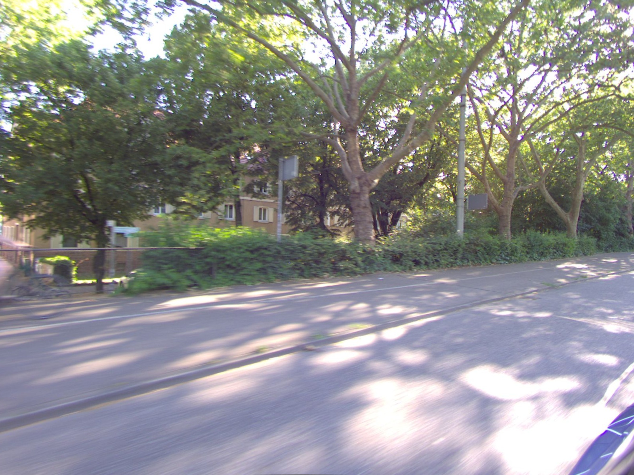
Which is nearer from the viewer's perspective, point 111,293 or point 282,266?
point 111,293

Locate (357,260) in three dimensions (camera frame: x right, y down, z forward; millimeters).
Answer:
(1399, 771, 13868)

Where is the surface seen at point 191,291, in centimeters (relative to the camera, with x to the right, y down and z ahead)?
(-281, 117, 873)

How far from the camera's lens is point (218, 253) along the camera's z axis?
992cm

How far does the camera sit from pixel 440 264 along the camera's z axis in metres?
16.8

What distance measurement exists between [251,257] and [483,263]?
1220 centimetres

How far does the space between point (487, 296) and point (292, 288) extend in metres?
4.80

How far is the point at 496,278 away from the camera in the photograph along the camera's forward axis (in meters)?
13.5

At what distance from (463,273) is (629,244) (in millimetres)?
37224

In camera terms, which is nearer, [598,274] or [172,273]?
[172,273]

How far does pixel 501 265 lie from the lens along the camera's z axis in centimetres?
1817

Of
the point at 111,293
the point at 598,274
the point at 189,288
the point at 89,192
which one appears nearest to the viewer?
the point at 111,293

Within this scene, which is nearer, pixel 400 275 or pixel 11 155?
pixel 400 275

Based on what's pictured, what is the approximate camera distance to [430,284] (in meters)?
11.5

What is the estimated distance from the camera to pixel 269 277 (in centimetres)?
1106

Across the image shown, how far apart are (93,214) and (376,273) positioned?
14.6 meters

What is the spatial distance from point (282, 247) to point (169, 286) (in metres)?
3.37

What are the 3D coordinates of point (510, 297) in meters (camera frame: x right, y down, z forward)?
(4.99, 1.50, 10.38)

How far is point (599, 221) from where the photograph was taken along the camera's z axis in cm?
3704

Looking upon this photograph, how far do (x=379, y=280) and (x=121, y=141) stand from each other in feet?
49.3

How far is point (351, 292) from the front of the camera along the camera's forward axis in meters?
9.61

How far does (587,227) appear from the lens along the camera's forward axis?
37565 millimetres

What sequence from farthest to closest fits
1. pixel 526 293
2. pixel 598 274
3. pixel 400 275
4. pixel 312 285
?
pixel 598 274 → pixel 400 275 → pixel 526 293 → pixel 312 285
